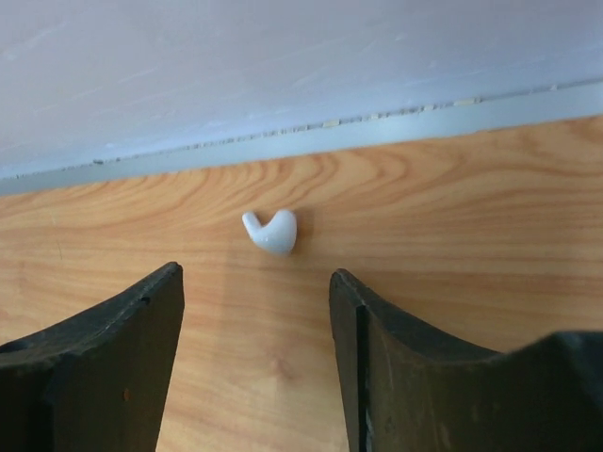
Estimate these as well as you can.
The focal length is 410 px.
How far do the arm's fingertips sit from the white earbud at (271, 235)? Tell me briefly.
1.9 cm.
